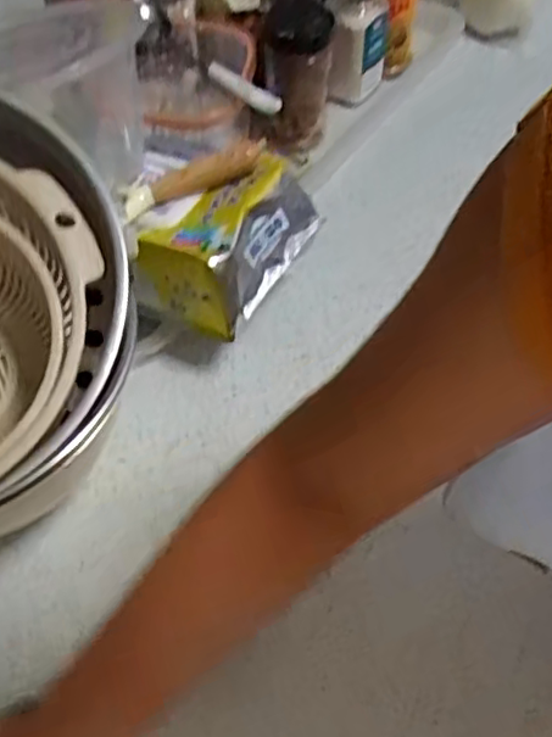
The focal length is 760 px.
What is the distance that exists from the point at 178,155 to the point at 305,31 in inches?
6.02

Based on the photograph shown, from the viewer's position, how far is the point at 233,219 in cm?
53.9

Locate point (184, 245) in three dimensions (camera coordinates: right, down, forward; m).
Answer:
(-0.063, -0.084, 0.537)

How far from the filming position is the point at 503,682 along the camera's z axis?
1.453 feet

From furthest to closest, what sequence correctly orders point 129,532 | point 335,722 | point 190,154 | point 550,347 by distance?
point 190,154
point 129,532
point 335,722
point 550,347

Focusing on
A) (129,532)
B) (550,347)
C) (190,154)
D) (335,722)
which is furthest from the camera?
(190,154)

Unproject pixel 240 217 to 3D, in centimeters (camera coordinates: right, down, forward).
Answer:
(-2.5, -10.3, 54.0)

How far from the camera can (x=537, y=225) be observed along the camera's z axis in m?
0.240

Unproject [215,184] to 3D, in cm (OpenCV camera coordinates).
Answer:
(-4.5, -13.2, 57.3)

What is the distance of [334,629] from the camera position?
1.526 feet

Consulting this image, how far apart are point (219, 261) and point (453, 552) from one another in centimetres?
24.7

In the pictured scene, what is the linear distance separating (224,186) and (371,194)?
20.8 cm

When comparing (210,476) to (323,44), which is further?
(323,44)

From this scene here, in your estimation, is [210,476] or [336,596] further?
[210,476]

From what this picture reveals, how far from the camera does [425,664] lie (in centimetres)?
45.0

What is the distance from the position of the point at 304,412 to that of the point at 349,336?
232mm

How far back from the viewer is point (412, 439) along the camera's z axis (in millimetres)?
333

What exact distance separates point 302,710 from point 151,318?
0.312 metres

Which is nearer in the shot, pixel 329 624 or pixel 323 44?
pixel 329 624

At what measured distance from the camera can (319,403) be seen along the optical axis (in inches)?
15.49

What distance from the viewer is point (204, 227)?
547 millimetres

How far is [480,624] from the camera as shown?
462 mm

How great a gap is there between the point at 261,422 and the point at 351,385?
8.06 inches
